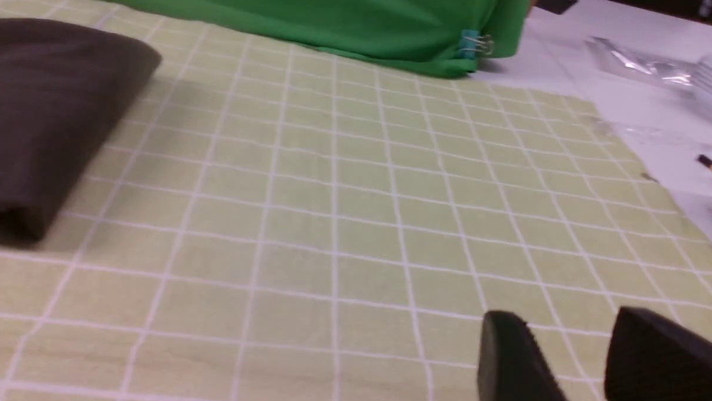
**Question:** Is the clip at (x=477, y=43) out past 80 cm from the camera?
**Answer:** No

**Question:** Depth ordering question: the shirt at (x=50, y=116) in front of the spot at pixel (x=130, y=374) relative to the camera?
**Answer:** No

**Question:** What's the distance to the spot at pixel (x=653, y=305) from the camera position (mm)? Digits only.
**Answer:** 368

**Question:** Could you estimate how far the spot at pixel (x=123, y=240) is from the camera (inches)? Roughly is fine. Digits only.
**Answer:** 12

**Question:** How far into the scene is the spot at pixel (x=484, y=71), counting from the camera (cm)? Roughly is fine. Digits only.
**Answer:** 68

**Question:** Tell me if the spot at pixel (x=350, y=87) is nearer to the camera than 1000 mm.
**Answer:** Yes

